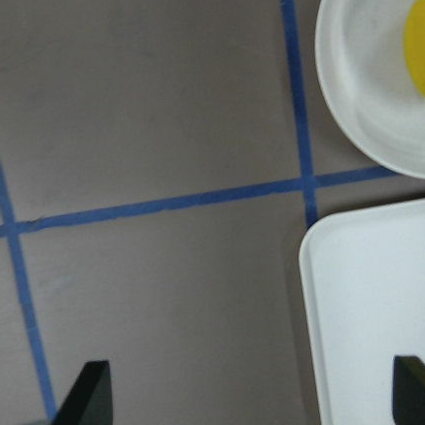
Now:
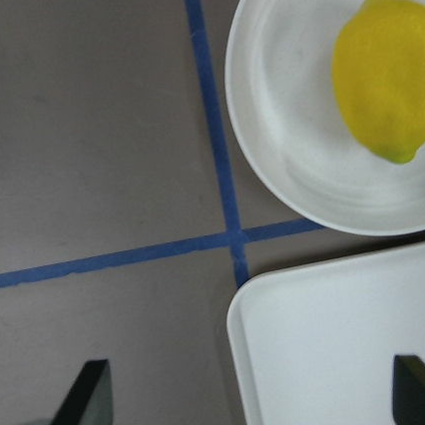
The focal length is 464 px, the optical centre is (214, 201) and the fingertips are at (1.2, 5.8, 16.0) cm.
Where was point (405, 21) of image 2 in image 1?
out of view
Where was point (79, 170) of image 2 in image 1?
[176, 118]
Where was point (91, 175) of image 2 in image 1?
[186, 122]
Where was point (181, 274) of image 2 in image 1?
[259, 214]
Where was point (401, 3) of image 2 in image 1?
out of view
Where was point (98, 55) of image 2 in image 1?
[200, 17]
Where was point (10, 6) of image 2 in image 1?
out of view
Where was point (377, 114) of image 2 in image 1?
out of view
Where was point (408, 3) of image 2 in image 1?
out of view
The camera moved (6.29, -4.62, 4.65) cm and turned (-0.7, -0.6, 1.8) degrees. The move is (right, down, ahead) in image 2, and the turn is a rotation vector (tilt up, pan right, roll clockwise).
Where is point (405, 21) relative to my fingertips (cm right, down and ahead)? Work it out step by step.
In image 1: out of view, so can't triangulate
Depth ~ 23.3 cm
Right of the camera = (x - centre x) * depth / focal length = (405 - 214) * 23.3 / 464 = 9.6 cm
Down from the camera = (y - centre y) * depth / focal length = (21 - 201) * 23.3 / 464 = -9.0 cm
From the fingertips = (right, down, depth) - fingertips = (9.6, -9.0, 23.3) - (1.2, 5.8, 16.0) = (8.4, -14.8, 7.3) cm
Would the fingertips close on that exact spot? no
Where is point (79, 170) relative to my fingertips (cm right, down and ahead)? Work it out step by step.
In image 1: (176, 118)
Lens distortion: small
With the camera's turn undone = (176, 118) rotated by (0.7, 0.6, -1.8) degrees = (178, 113)
Disparity in x = 178 - 79 = 99 px
Pixels from centre = 178 - 214 = -36 px
Depth = (focal length * move right - pixels from centre * move ahead) / disparity = (464 * 6.29 - (-36) * 4.65) / 99 = (2918.56 - (-167.4)) / 99 = 3085.96 / 99 = 31.2 cm
Right of the camera = (x - centre x) * depth / focal length = (79 - 214) * 31.2 / 464 = -9.1 cm
Down from the camera = (y - centre y) * depth / focal length = (170 - 201) * 31.2 / 464 = -2.1 cm
From the fingertips = (right, down, depth) - fingertips = (-9.1, -2.1, 31.2) - (1.2, 5.8, 16.0) = (-10.3, -7.9, 15.2) cm
Would the fingertips close on that exact spot? no
